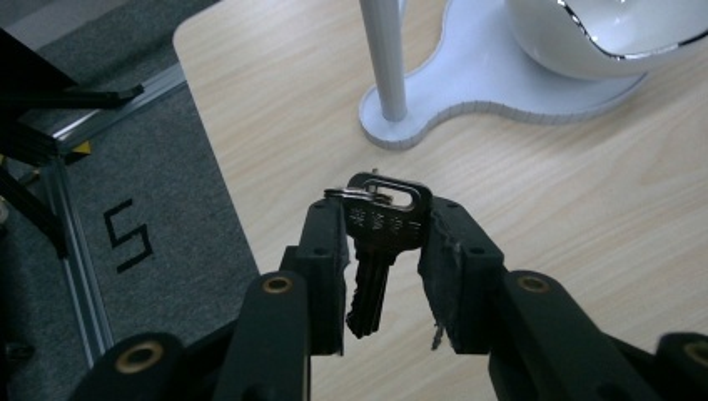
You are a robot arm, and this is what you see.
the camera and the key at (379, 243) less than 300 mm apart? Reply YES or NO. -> YES
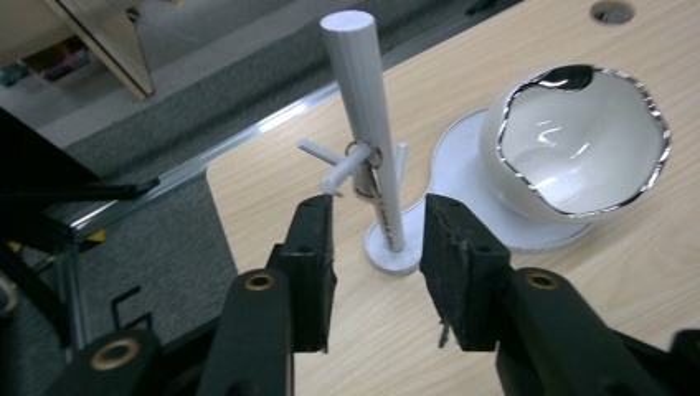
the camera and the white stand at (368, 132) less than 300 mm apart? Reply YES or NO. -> YES
